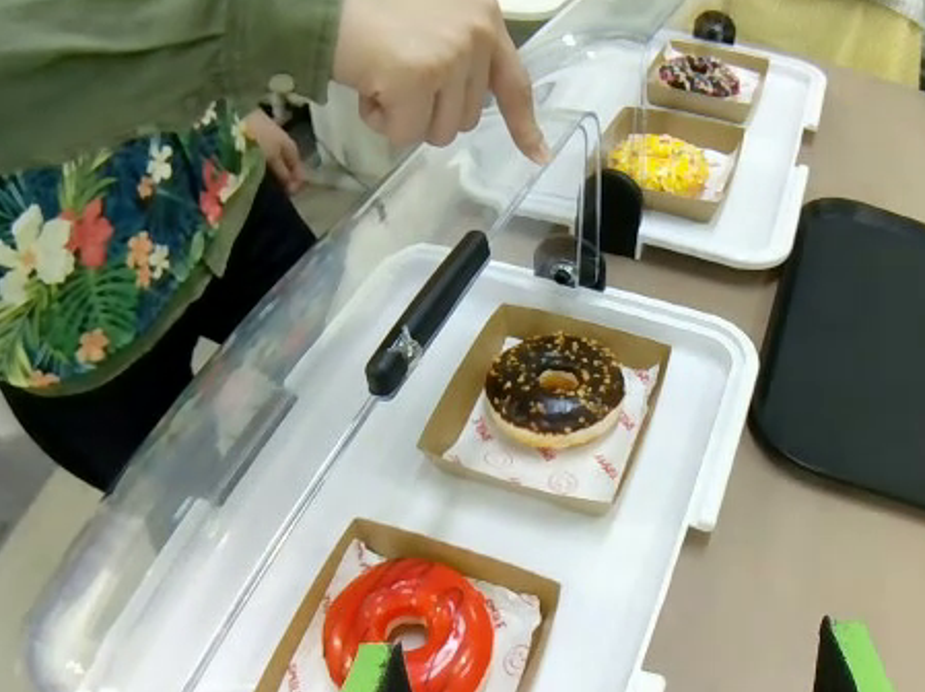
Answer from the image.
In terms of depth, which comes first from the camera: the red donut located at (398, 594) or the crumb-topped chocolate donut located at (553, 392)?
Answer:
The red donut
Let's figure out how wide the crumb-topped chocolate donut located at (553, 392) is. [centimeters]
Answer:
9 cm
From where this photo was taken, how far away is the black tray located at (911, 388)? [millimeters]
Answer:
541 mm
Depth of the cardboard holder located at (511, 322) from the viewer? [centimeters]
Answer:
54 cm
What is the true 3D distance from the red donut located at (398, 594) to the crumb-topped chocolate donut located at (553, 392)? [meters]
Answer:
0.17 m
